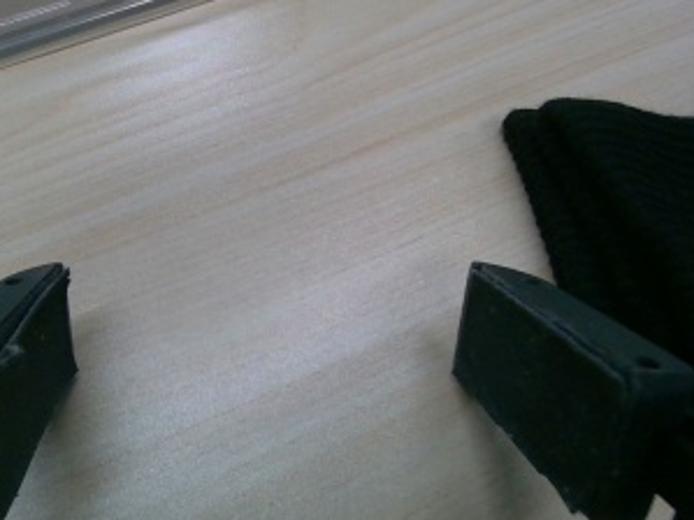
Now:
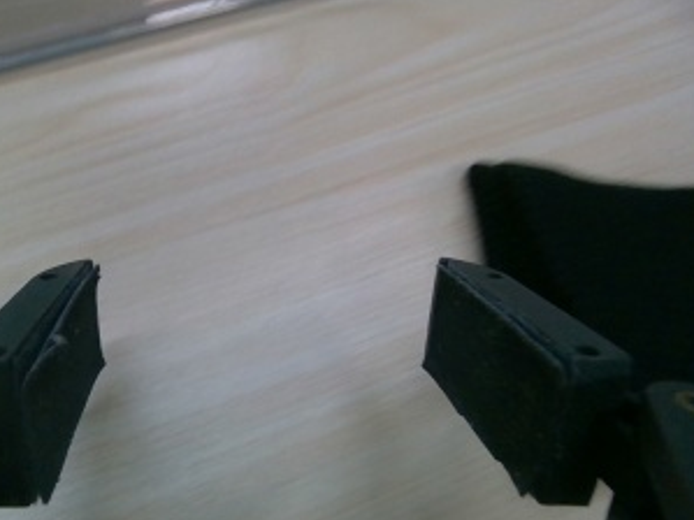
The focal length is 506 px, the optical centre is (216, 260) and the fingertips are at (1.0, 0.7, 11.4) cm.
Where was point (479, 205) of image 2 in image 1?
[518, 159]
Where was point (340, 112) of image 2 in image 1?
[355, 73]
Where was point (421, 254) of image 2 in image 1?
[463, 215]
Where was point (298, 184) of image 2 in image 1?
[317, 151]
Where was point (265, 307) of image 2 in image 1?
[293, 286]
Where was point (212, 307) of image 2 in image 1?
[232, 291]
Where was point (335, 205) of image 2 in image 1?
[361, 170]
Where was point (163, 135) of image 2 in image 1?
[163, 113]
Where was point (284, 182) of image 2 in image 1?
[301, 150]
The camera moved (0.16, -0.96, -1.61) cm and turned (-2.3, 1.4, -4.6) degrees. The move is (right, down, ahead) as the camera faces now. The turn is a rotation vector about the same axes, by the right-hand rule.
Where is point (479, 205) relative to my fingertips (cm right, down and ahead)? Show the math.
Match in image 1: (518, 159)
Lens distortion: small
With the camera's turn undone = (518, 159) rotated by (2.3, -1.4, 4.6) degrees = (512, 163)
Parallax in y = 163 − 205 = -42 px
Pixels from centre = 163 − 260 = -97 px
Depth = (focal length × move down − pixels from centre × move ahead) / parallax = (506 × (-0.96) − (-97) × (-1.61)) / (-42) = (-485.76 − 156.17) / (-42) = -641.93 / (-42) = 15.3 cm
Right of the camera = (x − centre x) × depth / focal length = (479 − 216) × 15.3 / 506 = 8.0 cm
Down from the camera = (y − centre y) × depth / focal length = (205 − 260) × 15.3 / 506 = -1.7 cm
From the fingertips = (right, down, depth) − fingertips = (8.0, -1.7, 15.3) − (1.0, 0.7, 11.4) = (7.0, -2.4, 3.9) cm
Would the fingertips close on that exact spot? no
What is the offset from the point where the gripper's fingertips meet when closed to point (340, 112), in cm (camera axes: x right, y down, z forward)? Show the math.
Match in image 1: (355, 73)
Lens distortion: small
With the camera's turn undone = (355, 73) rotated by (2.3, -1.4, 4.6) degrees = (359, 62)
Parallax in y = 62 − 112 = -50 px
Pixels from centre = 62 − 260 = -198 px
Depth = (focal length × move down − pixels from centre × move ahead) / parallax = (506 × (-0.96) − (-198) × (-1.61)) / (-50) = (-485.76 − 318.78) / (-50) = -804.54 / (-50) = 16.1 cm
Right of the camera = (x − centre x) × depth / focal length = (340 − 216) × 16.1 / 506 = 3.9 cm
Down from the camera = (y − centre y) × depth / focal length = (112 − 260) × 16.1 / 506 = -4.7 cm
From the fingertips = (right, down, depth) − fingertips = (3.9, -4.7, 16.1) − (1.0, 0.7, 11.4) = (2.9, -5.4, 4.7) cm
Would the fingertips close on that exact spot? no
